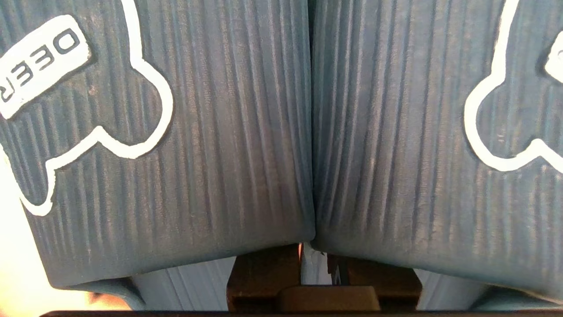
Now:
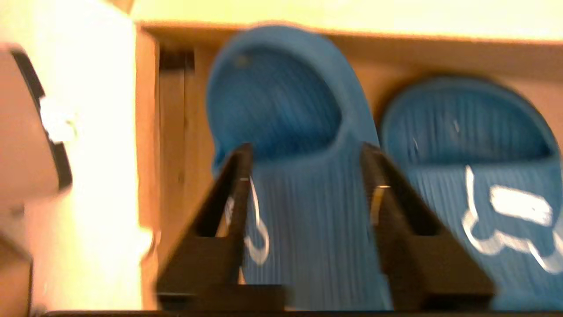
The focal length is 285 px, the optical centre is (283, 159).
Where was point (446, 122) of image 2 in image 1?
out of view
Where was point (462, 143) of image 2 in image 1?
out of view
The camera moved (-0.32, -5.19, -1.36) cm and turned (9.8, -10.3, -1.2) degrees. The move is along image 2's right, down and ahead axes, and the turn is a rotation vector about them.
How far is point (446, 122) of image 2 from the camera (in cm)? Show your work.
Match in image 1: out of view, so can't triangulate
Estimated depth ≈ 16.2 cm
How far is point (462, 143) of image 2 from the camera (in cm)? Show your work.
Match in image 1: out of view, so can't triangulate
Estimated depth ≈ 16.2 cm
